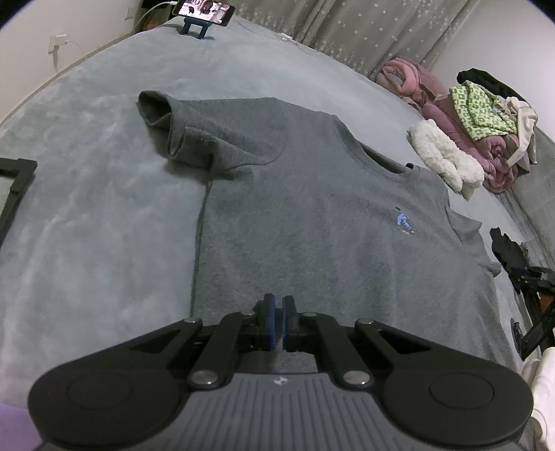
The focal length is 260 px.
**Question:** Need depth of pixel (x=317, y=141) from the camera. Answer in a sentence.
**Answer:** From the viewpoint of this photo, pixel (x=317, y=141) is 336mm away.

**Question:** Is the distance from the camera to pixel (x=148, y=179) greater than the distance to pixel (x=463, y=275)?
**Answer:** Nope

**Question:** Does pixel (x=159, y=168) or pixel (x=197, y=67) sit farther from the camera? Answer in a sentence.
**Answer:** Of pixel (x=159, y=168) and pixel (x=197, y=67), the more remote from the camera is pixel (x=197, y=67).

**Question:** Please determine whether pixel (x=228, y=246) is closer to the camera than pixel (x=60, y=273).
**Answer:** Nope

